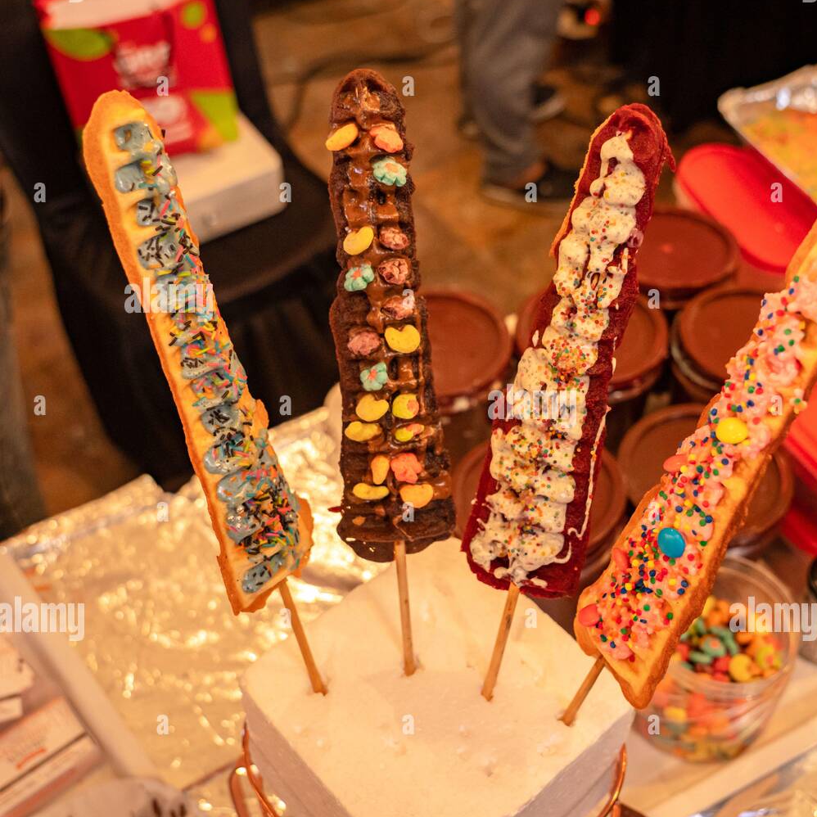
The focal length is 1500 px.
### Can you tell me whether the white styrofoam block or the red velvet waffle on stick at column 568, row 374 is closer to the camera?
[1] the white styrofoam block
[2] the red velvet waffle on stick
2

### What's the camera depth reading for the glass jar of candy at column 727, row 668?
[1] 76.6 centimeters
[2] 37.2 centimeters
1

